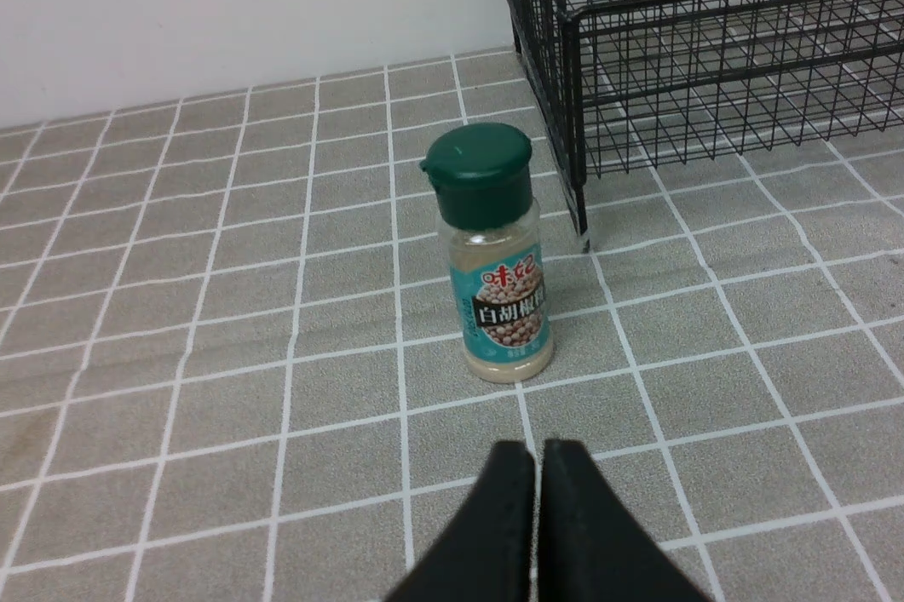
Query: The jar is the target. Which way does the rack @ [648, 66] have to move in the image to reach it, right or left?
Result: left
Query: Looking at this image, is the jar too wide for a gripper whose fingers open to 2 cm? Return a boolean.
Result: true
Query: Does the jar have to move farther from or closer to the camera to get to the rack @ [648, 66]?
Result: farther
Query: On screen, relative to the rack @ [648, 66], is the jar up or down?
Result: down
